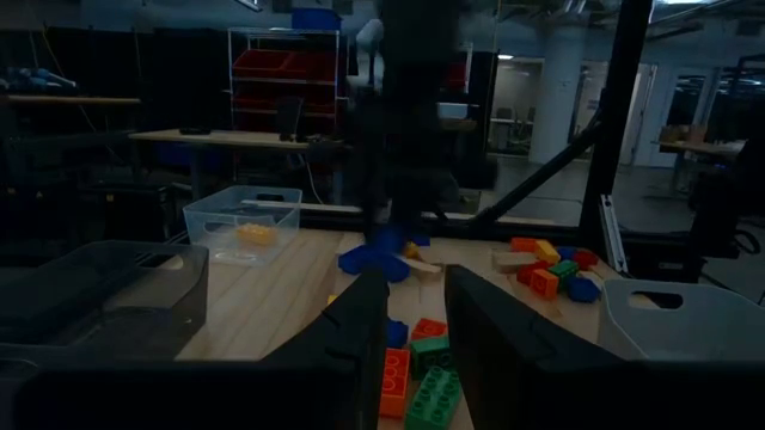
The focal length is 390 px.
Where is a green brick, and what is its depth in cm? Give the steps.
Pixel: (436, 398)
Edges: (416, 394), (454, 409)
Size in the image = sqrt((454 - 416)^2 + (409 - 394)^2) = 41 px
Actual size: about 3.2 cm
Depth = focal length * actual size / size in the image = 390 * 3.2 / 41 = 30.4 cm
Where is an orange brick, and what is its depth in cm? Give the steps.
Pixel: (543, 278)
Edges: (532, 275), (556, 291)
Size in the image = sqrt((556 - 532)^2 + (291 - 275)^2) = 29 px
Actual size: about 4.1 cm
Depth = focal length * actual size / size in the image = 390 * 4.1 / 29 = 55.1 cm
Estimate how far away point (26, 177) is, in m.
2.452
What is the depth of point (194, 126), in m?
3.307
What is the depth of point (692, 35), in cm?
383.6
